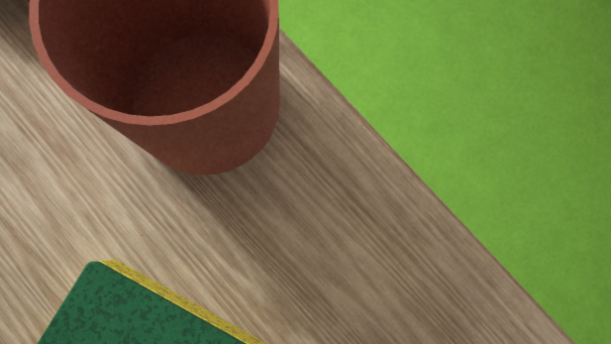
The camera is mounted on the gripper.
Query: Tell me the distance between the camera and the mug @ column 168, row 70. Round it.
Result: 25 cm
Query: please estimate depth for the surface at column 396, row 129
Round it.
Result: 121 cm
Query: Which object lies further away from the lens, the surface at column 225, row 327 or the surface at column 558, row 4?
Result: the surface at column 558, row 4
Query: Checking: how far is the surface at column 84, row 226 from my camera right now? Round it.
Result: 24 cm
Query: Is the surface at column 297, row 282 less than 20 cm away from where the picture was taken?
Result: no
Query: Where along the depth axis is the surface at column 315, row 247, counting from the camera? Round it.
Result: 24 cm
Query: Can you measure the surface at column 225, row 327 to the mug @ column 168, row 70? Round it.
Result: 14 cm
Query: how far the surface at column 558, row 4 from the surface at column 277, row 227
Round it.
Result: 140 cm
